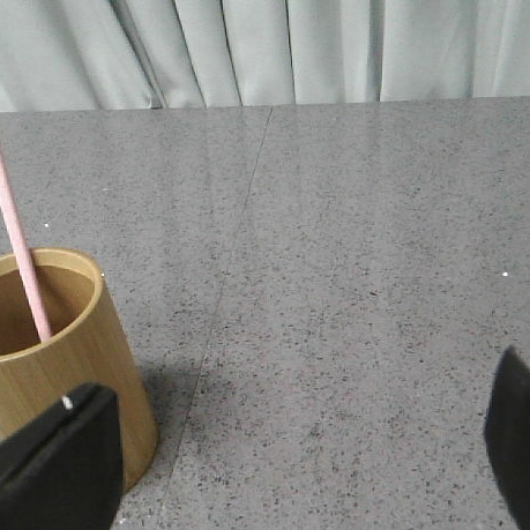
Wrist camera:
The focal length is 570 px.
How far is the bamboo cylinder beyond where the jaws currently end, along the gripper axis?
12.0 cm.
